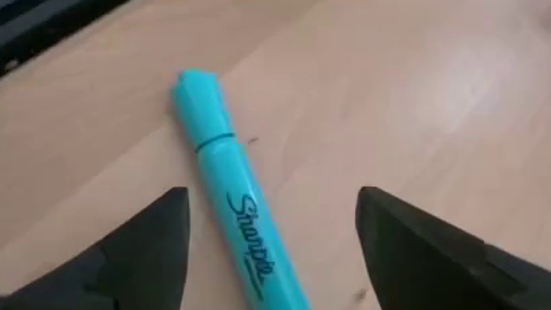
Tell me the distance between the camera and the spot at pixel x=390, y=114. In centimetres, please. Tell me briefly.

Somewhere near 20 cm.

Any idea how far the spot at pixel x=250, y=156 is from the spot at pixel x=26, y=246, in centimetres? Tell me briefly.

That's roughly 8 cm.

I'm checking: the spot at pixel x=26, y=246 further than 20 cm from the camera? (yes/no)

no

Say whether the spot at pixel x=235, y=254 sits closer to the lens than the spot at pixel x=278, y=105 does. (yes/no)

yes

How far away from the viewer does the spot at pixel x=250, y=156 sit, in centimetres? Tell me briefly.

It's 17 cm away.

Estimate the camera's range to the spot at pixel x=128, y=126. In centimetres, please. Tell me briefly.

Its depth is about 15 cm.

